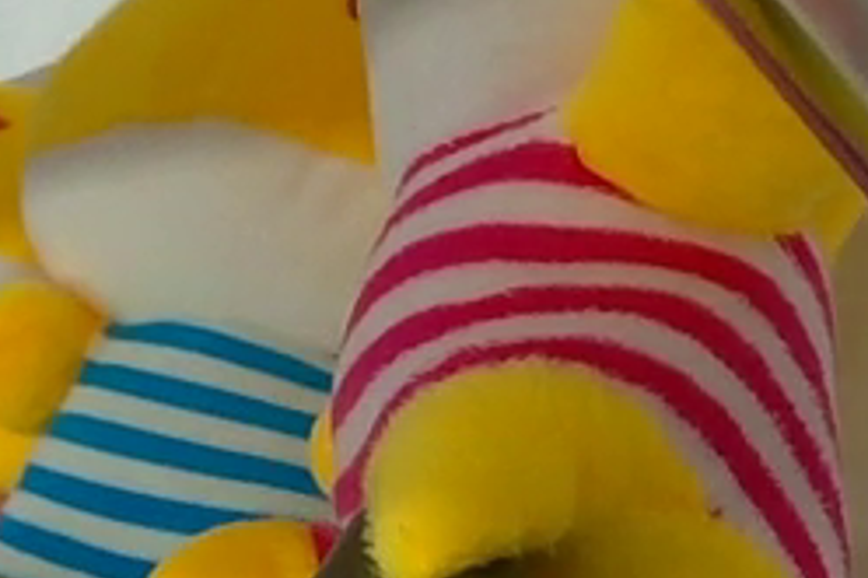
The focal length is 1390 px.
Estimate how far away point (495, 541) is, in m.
0.123
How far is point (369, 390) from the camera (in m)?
0.155
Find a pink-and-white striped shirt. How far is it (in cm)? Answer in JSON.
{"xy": [516, 257], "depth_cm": 15.3}
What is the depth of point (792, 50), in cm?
8.6
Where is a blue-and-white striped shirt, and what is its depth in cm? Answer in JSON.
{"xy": [180, 425], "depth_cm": 27.3}
